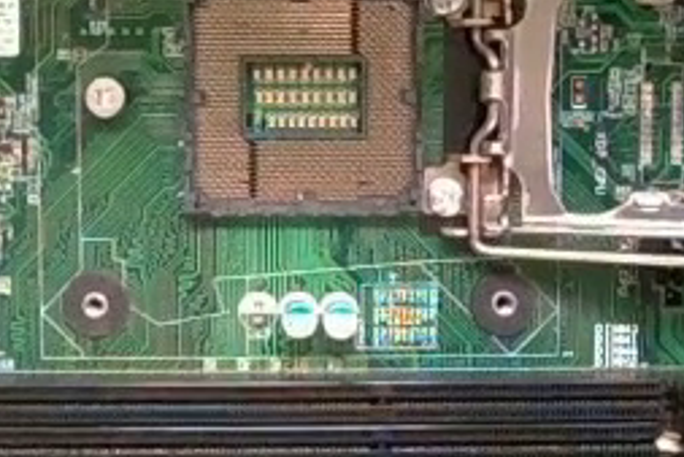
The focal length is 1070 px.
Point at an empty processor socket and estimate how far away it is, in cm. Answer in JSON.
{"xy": [306, 93], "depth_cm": 19.4}
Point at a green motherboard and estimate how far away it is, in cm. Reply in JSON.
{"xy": [82, 233], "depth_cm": 19.7}
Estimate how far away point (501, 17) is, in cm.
19.1
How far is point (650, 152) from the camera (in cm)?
19.6
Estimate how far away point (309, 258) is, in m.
0.198
